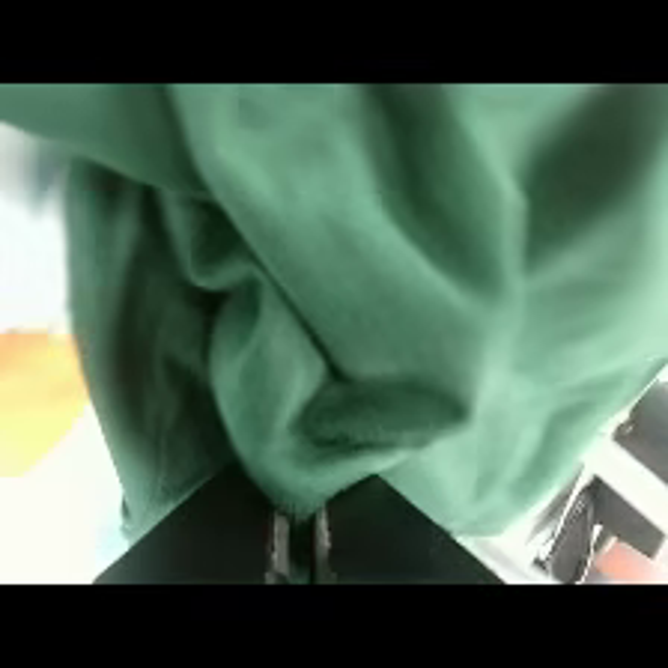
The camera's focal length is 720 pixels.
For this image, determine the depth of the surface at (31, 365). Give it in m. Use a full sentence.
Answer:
The camera sees the surface at (31, 365) at a depth of 0.156 meters.
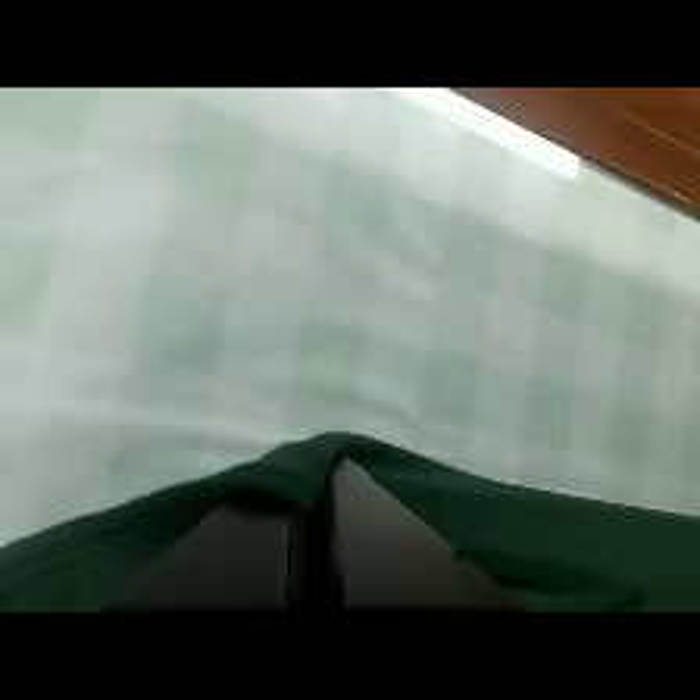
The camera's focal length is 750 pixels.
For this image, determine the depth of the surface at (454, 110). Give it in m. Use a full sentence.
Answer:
The camera sees the surface at (454, 110) at a depth of 0.419 meters.
